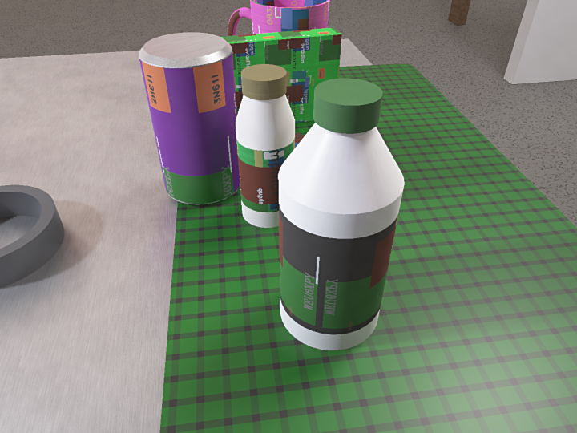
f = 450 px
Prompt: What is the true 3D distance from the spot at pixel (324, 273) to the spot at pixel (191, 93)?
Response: 6 in

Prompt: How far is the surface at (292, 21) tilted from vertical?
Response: 1°

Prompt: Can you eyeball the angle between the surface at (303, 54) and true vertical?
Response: 0°

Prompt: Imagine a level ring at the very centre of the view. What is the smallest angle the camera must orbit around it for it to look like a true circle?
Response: 52°

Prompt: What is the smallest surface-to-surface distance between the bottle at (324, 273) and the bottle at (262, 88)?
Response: 2 in

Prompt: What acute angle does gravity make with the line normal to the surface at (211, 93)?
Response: 90°

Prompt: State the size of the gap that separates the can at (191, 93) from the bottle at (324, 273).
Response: 4 in

